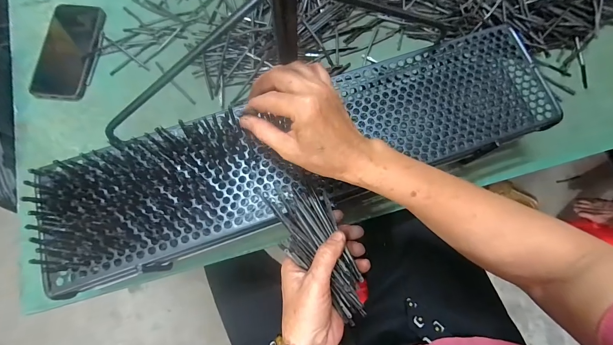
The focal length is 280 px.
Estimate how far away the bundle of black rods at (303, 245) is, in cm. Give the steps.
Edges: (292, 186), (352, 326)
True size across the view ≈ 15.6 cm
Apparent size = √((352 - 292)² + (326 - 186)²) = 152 px
Distance from the camera = focal length · true size / apparent size = 280 · 15.6 / 152 = 28.7 cm
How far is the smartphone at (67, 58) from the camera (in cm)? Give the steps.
Edges: (83, 5), (54, 99)
True size across the view ≈ 15.4 cm
Apparent size = √((83 - 54)² + (99 - 5)²) = 98 px
Distance from the camera = focal length · true size / apparent size = 280 · 15.4 / 98 = 44.0 cm
